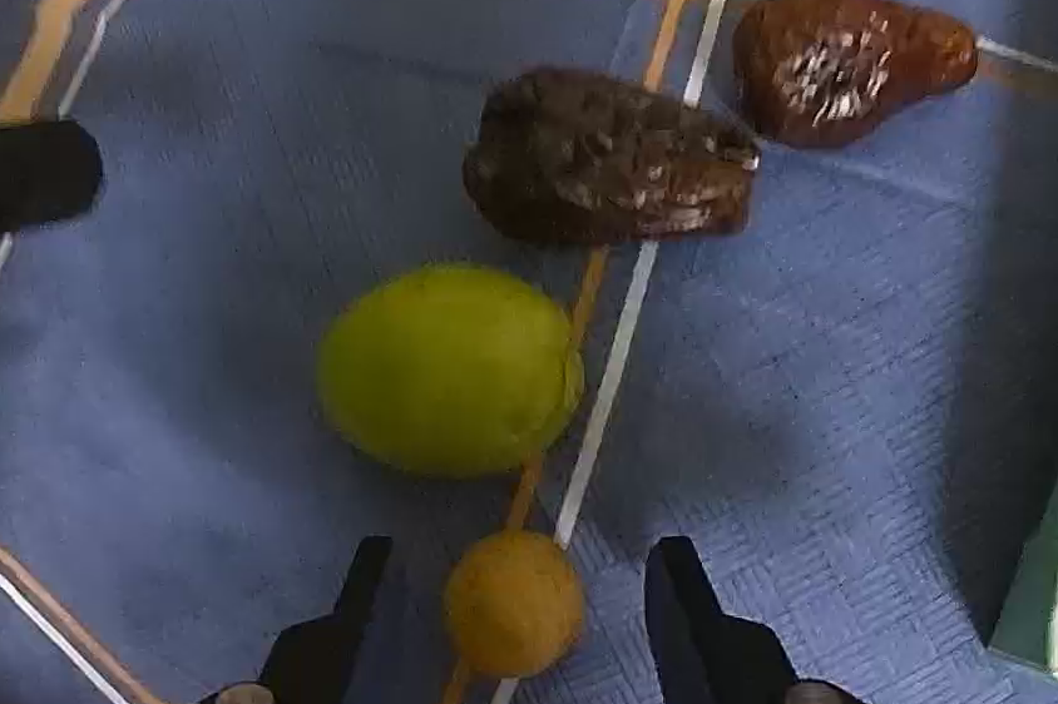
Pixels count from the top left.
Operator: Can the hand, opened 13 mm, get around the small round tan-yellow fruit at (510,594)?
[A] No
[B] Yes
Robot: A
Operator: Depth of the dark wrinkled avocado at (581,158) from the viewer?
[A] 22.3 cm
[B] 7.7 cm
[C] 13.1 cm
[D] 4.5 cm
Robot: C
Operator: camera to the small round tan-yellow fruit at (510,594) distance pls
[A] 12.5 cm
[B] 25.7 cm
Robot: A
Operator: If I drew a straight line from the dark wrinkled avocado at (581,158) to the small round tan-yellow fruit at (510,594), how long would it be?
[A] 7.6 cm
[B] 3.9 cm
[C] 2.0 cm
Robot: A
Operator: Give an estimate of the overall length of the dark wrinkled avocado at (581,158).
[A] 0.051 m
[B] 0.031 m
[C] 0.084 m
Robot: A
